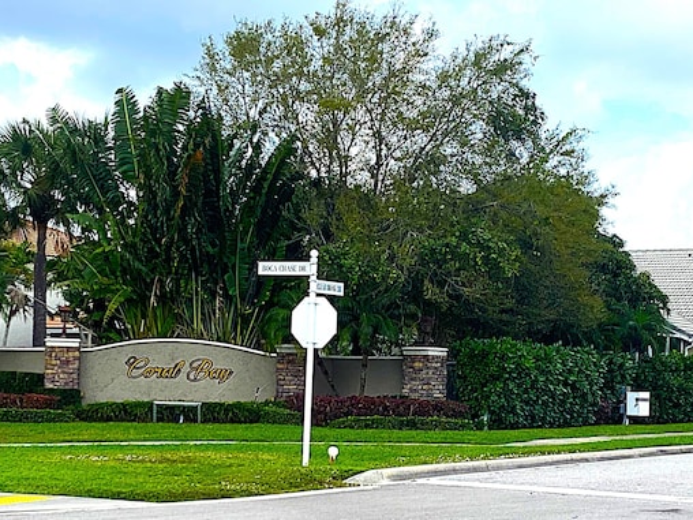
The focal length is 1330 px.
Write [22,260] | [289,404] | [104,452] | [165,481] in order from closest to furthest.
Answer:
[165,481]
[104,452]
[289,404]
[22,260]

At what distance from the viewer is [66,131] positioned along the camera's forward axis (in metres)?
36.5

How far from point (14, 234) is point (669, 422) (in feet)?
69.1

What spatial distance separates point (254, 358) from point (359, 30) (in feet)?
28.8

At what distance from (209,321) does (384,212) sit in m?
5.66

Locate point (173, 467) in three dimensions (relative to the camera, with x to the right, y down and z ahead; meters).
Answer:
(-2.48, 2.98, 19.04)

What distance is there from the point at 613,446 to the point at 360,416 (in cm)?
690

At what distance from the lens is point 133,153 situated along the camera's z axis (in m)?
34.8

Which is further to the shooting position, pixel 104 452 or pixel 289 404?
pixel 289 404

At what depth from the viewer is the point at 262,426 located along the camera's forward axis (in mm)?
30527

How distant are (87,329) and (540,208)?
12727 mm

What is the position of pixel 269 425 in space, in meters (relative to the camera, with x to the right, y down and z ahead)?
(-1.81, 3.88, 31.17)

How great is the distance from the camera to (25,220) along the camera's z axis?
1567 inches

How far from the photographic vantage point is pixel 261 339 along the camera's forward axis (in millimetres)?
35239

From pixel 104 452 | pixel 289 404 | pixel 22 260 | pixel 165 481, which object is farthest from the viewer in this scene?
pixel 22 260

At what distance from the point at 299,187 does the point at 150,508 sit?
2034 cm

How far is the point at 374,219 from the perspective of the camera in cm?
3309

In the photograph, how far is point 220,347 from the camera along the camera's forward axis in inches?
1311

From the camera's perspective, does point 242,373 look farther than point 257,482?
Yes

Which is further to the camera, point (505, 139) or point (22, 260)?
point (22, 260)

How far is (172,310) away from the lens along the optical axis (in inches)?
1378

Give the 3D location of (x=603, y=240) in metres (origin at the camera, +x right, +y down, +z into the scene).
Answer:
(7.94, -0.59, 41.22)

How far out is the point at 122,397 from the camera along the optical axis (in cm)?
3323
